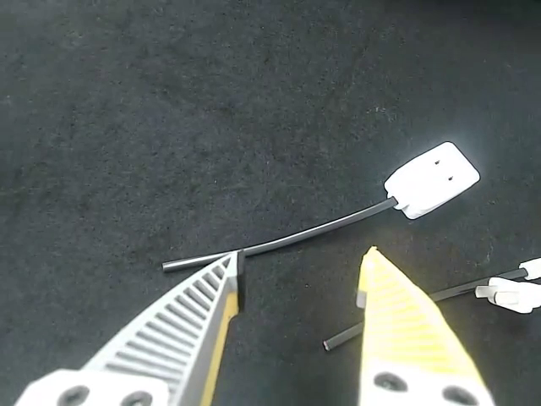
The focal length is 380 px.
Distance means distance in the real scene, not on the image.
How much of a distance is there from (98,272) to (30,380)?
0.051 m

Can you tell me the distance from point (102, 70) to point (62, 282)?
0.420 feet

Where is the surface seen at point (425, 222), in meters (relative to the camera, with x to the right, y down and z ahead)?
(0.096, 0.014, 0.226)

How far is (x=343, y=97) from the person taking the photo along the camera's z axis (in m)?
0.255

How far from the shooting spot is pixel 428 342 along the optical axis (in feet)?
0.276

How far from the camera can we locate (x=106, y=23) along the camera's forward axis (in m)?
0.249

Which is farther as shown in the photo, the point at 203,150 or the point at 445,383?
the point at 203,150

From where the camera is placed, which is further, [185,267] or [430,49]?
[430,49]

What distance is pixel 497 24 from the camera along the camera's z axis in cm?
31.6

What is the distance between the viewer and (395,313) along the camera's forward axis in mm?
95

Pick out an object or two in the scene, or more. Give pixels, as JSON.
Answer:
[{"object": "cable", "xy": [313, 233]}]

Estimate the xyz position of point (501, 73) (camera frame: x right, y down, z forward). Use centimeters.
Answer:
(18.2, -9.5, 29.1)

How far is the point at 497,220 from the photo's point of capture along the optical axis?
9.25 inches

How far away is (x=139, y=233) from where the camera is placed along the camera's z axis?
196 mm

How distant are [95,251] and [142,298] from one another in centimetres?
3.3

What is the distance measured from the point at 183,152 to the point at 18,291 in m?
0.105

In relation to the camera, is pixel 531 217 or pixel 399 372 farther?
pixel 531 217

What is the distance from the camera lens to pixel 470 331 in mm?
202
